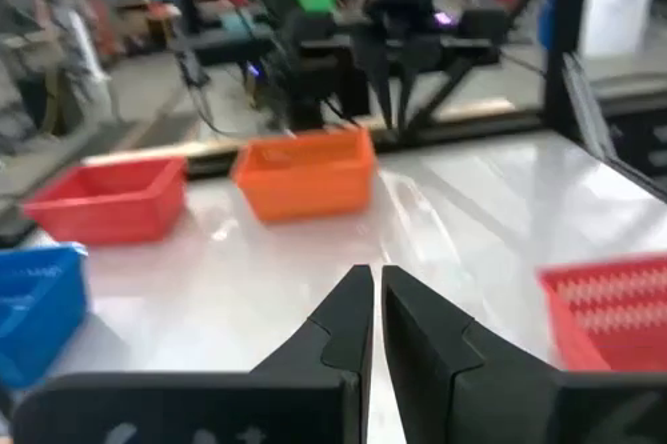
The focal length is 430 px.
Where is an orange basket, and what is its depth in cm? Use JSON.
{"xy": [302, 176], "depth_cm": 45.6}
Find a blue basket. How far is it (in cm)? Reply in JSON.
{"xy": [11, 291], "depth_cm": 38.7}
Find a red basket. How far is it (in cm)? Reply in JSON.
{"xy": [112, 203], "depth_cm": 45.3}
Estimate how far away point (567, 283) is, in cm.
28.6
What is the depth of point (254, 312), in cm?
37.0
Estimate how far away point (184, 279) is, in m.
0.421
